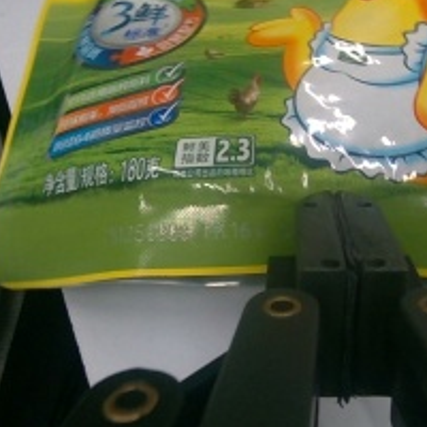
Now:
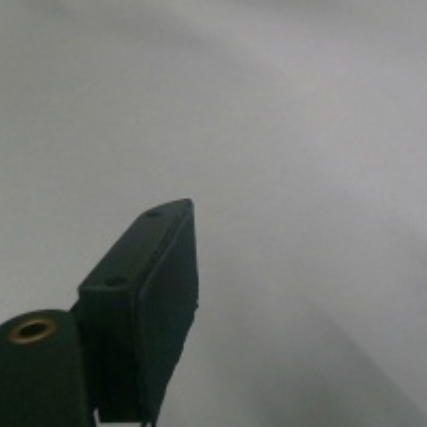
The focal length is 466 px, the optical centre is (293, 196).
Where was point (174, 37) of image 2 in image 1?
out of view
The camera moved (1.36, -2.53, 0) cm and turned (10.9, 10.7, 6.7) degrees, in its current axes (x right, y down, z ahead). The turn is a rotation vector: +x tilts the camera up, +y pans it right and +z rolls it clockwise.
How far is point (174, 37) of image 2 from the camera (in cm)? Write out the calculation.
In image 1: out of view, so can't triangulate
Depth by eye ≈ 22.1 cm
